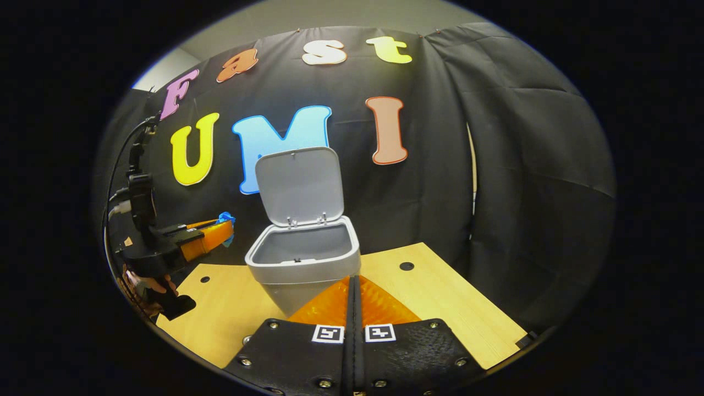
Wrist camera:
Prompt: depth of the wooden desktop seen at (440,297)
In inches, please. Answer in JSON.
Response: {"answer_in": 14.4}

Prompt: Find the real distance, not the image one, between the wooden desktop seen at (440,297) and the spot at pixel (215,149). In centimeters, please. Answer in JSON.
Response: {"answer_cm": 90.2}

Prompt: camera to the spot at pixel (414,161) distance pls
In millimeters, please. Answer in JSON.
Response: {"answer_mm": 621}

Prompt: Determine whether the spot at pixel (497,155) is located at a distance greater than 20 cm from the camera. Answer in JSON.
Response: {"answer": true}

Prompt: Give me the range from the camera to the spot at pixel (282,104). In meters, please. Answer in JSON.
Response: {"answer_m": 0.480}

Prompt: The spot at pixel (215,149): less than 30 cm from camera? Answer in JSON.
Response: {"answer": false}

